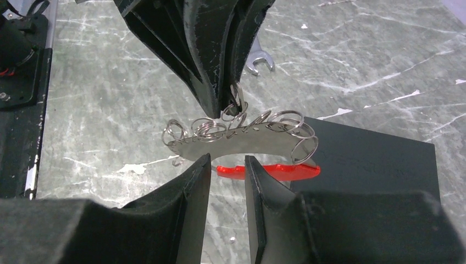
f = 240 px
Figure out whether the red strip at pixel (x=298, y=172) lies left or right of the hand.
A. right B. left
A.

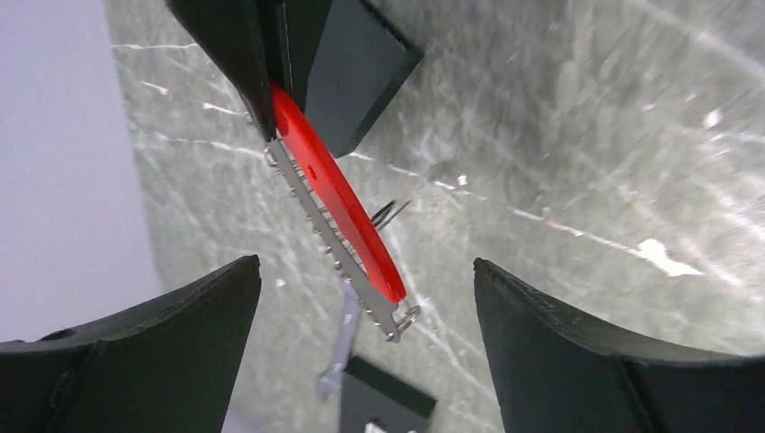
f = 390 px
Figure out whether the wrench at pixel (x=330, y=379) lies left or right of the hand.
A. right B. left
B.

